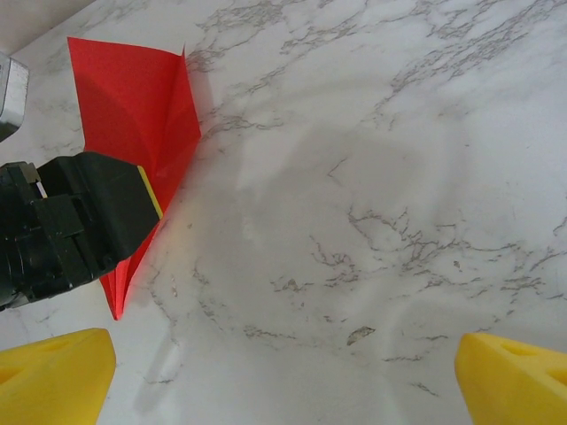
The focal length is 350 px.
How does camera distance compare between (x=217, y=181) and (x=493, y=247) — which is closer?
(x=493, y=247)

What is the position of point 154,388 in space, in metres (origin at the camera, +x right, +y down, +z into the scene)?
(-0.075, 0.101, 0.202)

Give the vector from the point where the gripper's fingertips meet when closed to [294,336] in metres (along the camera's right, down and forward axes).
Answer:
(0.005, 0.025, 0.083)

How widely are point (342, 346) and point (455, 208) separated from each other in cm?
8.4

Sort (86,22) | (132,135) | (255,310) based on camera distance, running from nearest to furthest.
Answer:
(255,310)
(132,135)
(86,22)

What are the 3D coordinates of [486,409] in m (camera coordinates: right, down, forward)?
(0.048, 0.045, 0.081)

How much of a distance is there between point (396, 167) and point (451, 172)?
0.026 metres

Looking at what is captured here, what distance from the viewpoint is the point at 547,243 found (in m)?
0.142

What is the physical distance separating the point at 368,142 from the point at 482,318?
0.335 ft

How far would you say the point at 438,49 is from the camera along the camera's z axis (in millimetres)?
191

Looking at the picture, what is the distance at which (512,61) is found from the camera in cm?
17.2

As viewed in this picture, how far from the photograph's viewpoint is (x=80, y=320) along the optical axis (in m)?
0.246

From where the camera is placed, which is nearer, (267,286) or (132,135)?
(267,286)

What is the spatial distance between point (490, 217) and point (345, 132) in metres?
0.087

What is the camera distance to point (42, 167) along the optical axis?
175 mm

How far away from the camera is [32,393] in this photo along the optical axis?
6.6cm

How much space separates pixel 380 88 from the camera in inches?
7.85

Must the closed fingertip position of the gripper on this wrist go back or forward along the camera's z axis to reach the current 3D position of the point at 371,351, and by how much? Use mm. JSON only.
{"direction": "forward", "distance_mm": 65}

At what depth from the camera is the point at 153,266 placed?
23.2 centimetres

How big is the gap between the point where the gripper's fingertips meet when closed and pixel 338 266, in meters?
0.089

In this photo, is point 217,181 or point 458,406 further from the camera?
point 217,181

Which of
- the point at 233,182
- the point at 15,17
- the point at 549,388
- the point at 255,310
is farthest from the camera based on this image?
the point at 15,17

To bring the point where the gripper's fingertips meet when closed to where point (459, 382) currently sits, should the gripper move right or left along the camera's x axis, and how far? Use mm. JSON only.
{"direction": "right", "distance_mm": 47}

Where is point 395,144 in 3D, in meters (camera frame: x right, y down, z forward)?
(0.060, -0.037, 0.185)

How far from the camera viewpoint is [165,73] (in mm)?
268

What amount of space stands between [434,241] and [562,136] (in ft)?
0.232

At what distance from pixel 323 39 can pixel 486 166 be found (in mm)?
135
